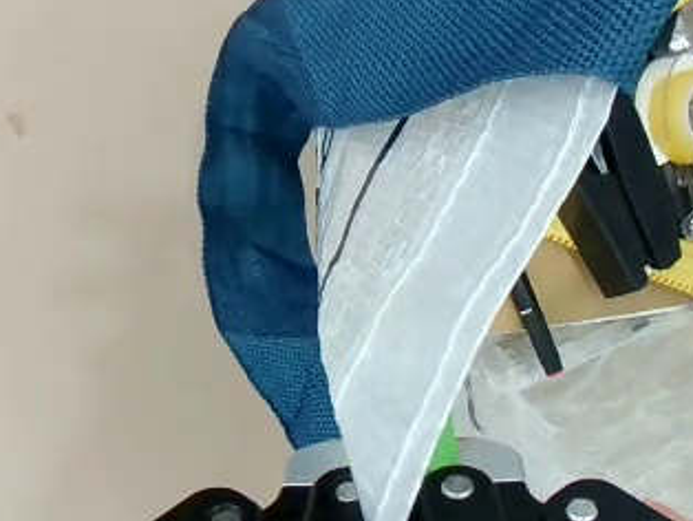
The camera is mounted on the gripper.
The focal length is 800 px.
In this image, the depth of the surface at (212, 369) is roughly 391 millimeters.
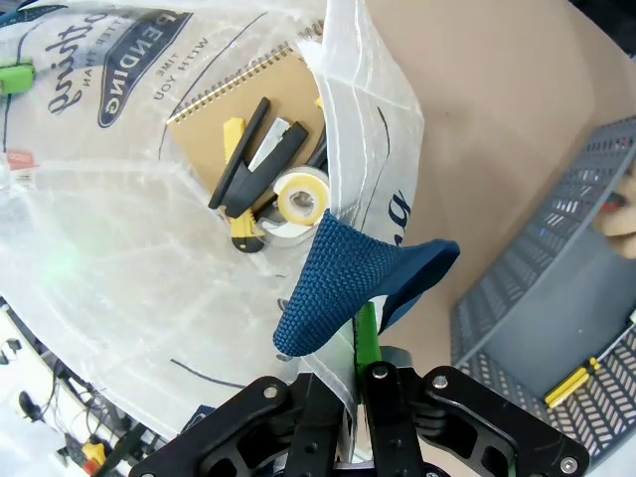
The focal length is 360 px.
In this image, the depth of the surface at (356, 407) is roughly 101 millimeters.
